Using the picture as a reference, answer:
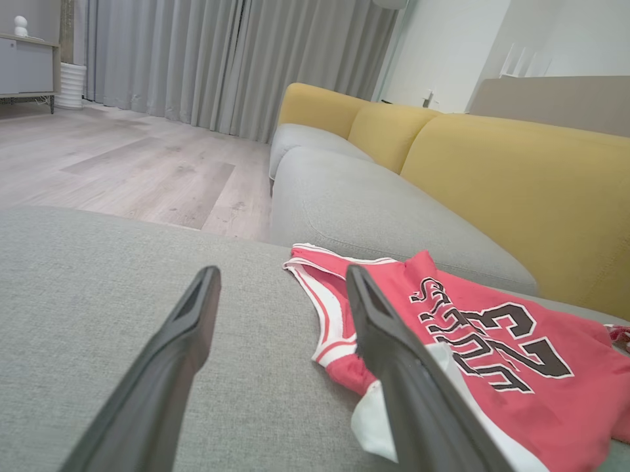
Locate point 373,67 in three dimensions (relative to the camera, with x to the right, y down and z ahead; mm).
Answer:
(586, -1702, 3367)

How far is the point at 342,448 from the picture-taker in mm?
184

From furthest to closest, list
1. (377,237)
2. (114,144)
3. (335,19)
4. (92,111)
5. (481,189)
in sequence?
(335,19), (92,111), (114,144), (481,189), (377,237)

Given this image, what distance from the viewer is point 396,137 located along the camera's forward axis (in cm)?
178.3

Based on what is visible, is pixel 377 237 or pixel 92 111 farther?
pixel 92 111

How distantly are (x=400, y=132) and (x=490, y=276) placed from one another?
1.222 metres

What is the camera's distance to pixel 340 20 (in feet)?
10.359

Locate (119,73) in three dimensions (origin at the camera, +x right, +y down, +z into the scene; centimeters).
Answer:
(-192.9, -162.0, 302.6)

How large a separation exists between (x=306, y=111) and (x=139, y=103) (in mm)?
1837

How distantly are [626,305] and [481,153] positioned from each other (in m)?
0.610

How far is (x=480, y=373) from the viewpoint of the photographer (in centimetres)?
26.9

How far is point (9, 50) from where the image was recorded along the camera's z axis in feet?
5.458

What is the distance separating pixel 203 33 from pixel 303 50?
0.971 m

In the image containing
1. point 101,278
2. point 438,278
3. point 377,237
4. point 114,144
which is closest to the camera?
point 101,278

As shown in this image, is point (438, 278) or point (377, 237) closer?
point (438, 278)

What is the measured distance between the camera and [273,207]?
1.134 metres

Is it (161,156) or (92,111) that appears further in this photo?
(92,111)

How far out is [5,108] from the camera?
1.993m

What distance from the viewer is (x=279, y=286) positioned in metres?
0.320

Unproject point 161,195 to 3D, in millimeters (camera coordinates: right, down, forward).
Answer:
(-698, -187, 1405)

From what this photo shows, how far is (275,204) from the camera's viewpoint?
107.7 centimetres

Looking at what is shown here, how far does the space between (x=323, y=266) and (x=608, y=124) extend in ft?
3.979

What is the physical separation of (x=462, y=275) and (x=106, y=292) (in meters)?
0.654
